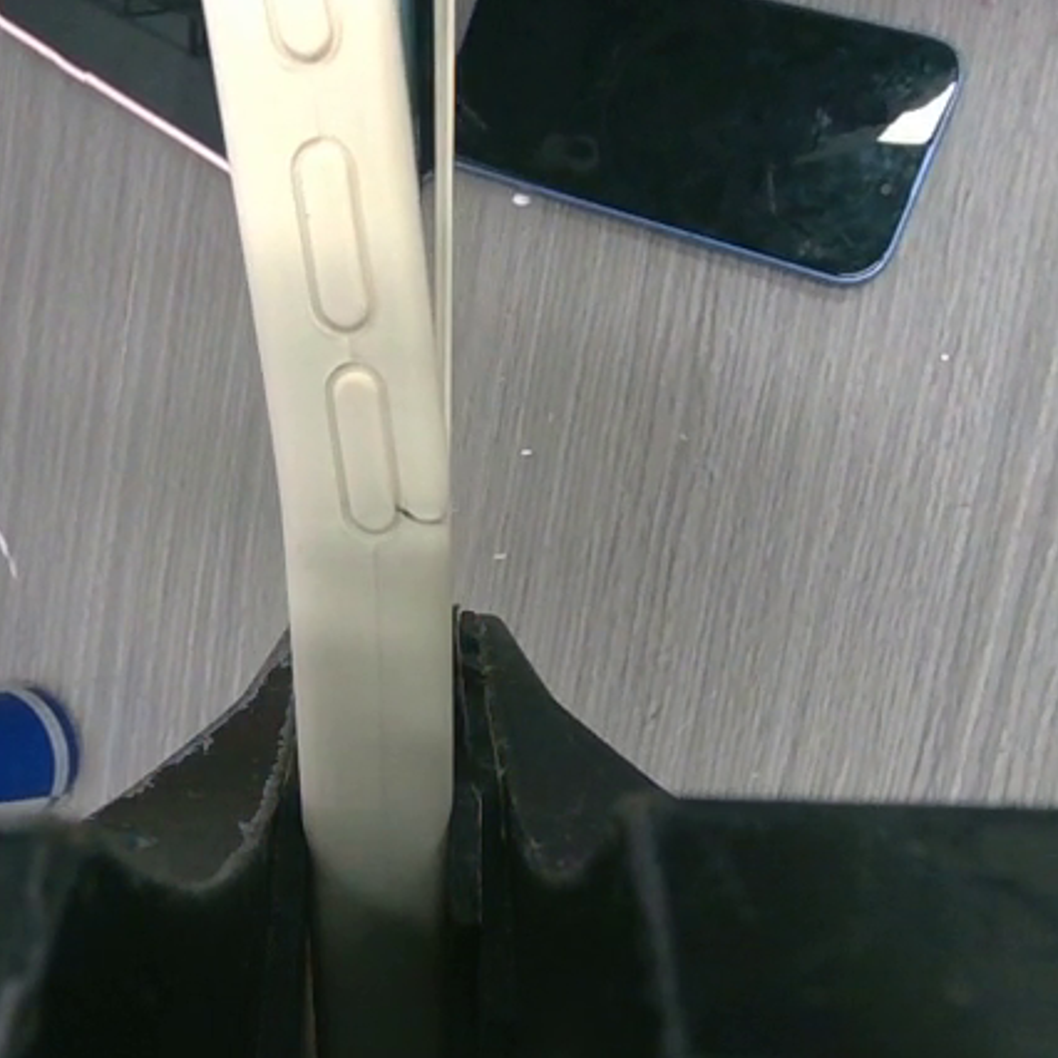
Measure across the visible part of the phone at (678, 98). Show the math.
Real size ≈ 14.6 cm
Edges: (466, 35), (925, 173)
Apparent size = √((925 − 466)² + (173 − 35)²) = 479 px
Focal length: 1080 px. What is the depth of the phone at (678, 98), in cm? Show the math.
Depth = focal length × real size / apparent size = 1080 × 14.6 / 479 = 32.9 cm
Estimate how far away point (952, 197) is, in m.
0.300
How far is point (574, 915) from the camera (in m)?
0.048
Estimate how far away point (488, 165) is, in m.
0.343
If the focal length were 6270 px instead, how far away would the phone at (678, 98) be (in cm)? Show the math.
Depth = focal length × real size / apparent size = 6270 × 14.6 / 479 = 191.1 cm
